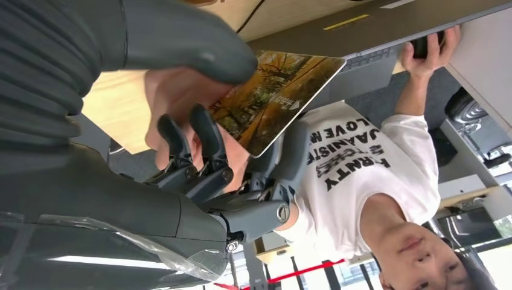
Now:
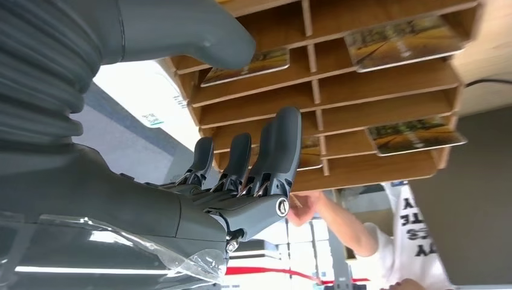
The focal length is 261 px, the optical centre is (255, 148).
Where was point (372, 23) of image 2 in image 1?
out of view
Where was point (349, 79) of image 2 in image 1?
out of view
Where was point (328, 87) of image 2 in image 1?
out of view
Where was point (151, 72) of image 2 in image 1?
out of view
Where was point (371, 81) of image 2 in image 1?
out of view
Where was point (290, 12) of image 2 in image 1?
out of view
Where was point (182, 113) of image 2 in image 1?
out of view
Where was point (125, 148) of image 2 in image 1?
out of view
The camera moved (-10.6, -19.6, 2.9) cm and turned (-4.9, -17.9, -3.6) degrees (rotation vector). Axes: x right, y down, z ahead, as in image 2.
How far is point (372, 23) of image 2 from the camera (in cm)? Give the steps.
Same point in image 1: out of view, so can't triangulate
Estimated depth ~ 16.4 cm
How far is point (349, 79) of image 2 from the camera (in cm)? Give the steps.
Same point in image 1: out of view, so can't triangulate
Estimated depth ~ 20.6 cm
